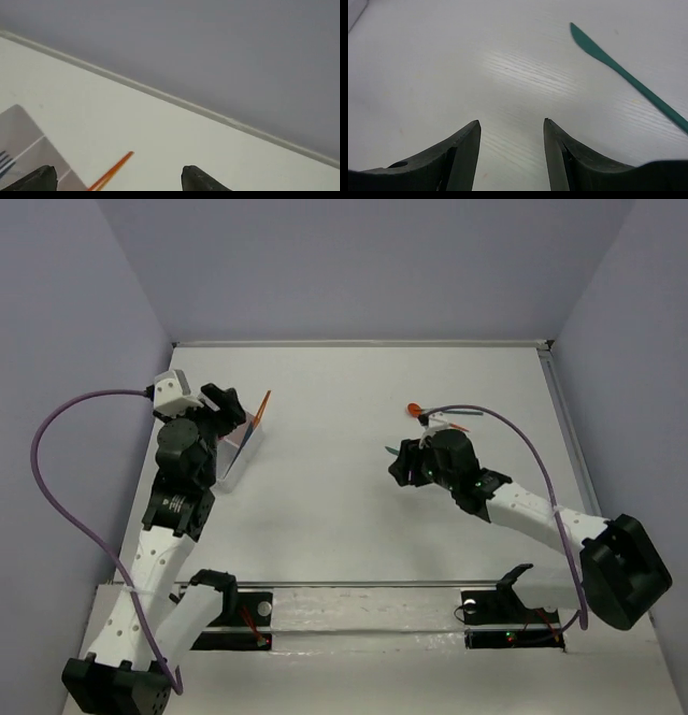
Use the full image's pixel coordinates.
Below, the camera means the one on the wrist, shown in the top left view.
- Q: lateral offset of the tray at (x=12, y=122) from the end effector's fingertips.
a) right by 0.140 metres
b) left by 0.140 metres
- b
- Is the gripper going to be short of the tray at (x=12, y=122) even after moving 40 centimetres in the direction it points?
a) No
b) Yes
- a
